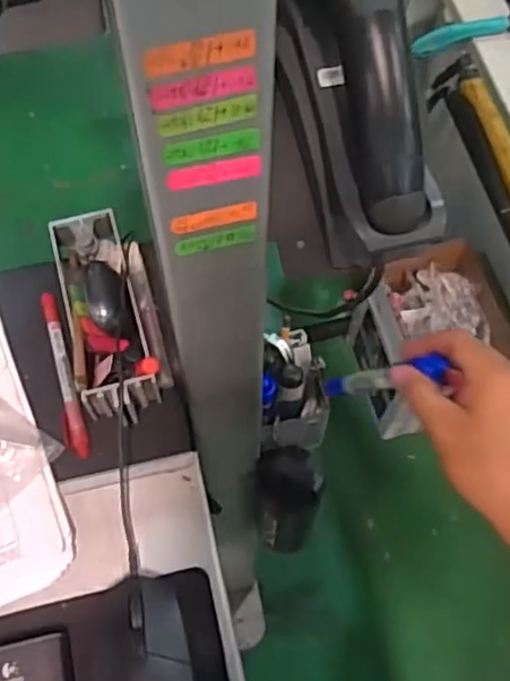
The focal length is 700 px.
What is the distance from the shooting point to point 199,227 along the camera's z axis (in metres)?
0.353

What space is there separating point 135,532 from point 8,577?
0.084m

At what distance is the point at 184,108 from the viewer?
11.07 inches

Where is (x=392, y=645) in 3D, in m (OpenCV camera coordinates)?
(0.282, 0.624, 1.480)

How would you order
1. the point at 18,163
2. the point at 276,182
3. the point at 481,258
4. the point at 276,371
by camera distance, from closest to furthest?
the point at 276,182
the point at 276,371
the point at 481,258
the point at 18,163

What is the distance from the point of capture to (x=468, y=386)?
1.537 ft

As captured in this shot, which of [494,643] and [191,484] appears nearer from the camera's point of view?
[191,484]

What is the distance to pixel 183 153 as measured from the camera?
304 mm

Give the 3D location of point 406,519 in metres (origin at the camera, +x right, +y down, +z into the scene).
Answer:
(0.322, 0.380, 1.522)

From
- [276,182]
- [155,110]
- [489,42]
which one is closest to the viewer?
[155,110]

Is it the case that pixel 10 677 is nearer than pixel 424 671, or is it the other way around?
pixel 10 677

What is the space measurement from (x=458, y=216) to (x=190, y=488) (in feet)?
3.691

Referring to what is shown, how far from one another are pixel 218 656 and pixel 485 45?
1012mm

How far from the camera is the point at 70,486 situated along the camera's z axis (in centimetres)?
48.4

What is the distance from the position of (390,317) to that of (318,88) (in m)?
1.044

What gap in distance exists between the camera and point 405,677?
1455mm

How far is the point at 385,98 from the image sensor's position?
33.4cm

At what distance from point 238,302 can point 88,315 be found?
5.35 inches

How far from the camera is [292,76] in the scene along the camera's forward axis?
1.276ft

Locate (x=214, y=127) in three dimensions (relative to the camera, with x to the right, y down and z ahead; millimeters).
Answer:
(-18, -92, 294)

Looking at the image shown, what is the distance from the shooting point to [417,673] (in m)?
1.450

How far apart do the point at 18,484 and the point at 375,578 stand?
1.192m
